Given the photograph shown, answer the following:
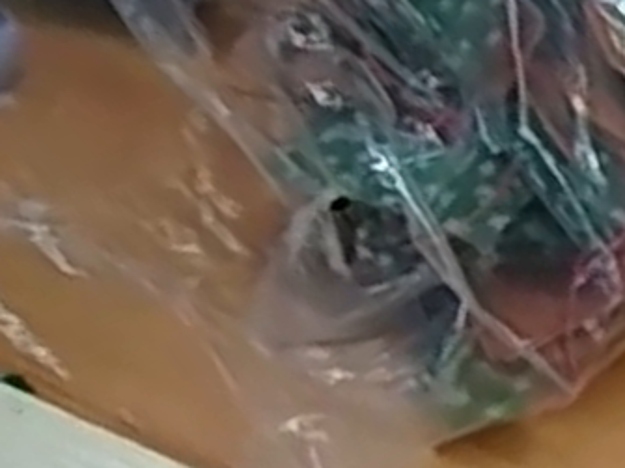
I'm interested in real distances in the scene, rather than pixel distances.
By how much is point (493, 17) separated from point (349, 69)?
0.059 meters

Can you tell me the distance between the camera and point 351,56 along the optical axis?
0.539 m

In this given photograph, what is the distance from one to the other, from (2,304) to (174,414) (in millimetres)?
70

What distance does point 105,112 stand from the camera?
0.657 m

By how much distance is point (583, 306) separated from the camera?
1.702ft

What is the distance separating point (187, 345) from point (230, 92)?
0.365ft

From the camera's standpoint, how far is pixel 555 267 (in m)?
0.522

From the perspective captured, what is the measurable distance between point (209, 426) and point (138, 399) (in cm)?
2.8

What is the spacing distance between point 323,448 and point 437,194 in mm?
96

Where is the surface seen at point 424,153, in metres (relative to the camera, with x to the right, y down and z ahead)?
(0.040, -0.029, 0.532)

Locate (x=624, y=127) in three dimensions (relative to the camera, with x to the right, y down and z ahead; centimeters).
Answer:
(11.1, -3.8, 52.0)

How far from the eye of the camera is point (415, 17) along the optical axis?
54.2 cm

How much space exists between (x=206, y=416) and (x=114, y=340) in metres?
0.042

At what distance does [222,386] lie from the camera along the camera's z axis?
52.3 cm

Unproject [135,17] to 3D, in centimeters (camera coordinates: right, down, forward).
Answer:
(-6.2, -7.7, 53.3)

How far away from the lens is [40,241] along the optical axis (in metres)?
0.525

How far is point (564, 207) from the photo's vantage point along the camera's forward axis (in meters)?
0.526

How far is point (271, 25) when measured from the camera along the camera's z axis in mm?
533
